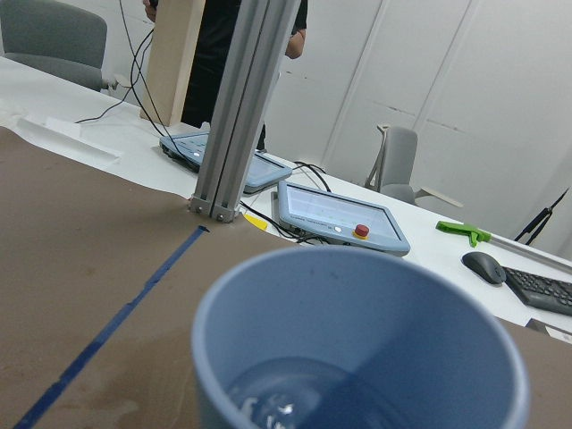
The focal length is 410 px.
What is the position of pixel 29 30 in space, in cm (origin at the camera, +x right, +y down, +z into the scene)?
(-114.4, -81.1, 182.8)

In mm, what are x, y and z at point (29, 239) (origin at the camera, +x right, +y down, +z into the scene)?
(-275, 29, 439)

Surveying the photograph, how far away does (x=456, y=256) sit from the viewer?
1013 millimetres

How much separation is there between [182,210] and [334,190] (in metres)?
0.61

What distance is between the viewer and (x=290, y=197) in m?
0.94

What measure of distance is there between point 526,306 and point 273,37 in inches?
30.73

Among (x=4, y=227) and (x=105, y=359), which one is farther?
(x=4, y=227)

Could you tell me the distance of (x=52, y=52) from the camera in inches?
75.14

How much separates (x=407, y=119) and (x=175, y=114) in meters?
1.52

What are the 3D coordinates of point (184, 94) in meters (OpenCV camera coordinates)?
(-0.311, -0.361, 1.256)

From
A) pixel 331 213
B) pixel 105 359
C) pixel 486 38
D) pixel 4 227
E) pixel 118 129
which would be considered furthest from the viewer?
pixel 486 38

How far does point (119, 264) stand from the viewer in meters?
0.45

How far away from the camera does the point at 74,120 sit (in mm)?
1046

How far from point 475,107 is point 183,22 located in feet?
5.72

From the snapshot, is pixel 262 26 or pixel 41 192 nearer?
pixel 262 26

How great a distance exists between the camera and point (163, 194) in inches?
24.16

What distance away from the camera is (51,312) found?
364 millimetres

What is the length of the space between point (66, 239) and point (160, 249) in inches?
3.99

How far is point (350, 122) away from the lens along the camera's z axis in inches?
95.17

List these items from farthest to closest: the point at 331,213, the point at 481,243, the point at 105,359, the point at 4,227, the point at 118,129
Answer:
the point at 481,243
the point at 118,129
the point at 331,213
the point at 4,227
the point at 105,359

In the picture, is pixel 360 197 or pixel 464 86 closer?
pixel 360 197

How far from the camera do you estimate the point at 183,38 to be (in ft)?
3.72

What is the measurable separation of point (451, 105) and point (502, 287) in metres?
1.60
